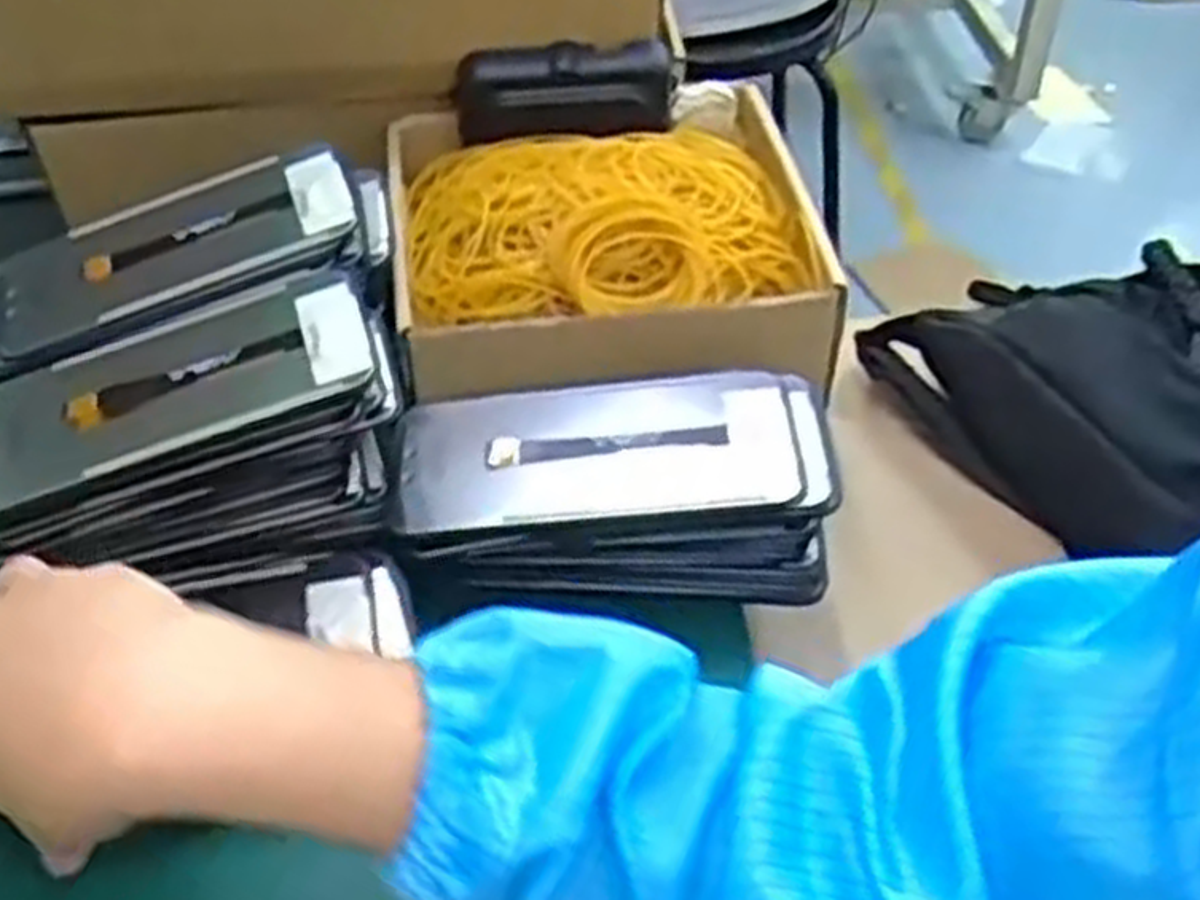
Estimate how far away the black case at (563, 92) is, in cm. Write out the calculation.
Edge pixels: (451, 99), (674, 82)
True size ≈ 11.1 cm
Apparent size = sqrt((674 - 451)^2 + (99 - 82)^2) = 224 px
Focal length ≈ 1280 px
Distance from the camera = focal length * true size / apparent size = 1280 * 11.1 / 224 = 63.4 cm
